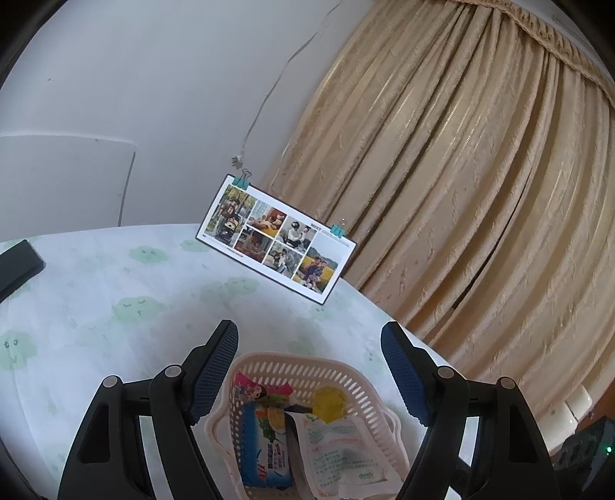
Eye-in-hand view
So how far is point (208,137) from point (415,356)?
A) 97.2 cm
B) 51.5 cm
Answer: A) 97.2 cm
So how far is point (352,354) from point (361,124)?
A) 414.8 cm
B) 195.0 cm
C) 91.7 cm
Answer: C) 91.7 cm
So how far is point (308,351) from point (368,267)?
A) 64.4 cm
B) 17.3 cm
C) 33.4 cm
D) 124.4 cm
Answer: A) 64.4 cm
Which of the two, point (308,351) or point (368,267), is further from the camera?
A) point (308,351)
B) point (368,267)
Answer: B) point (368,267)
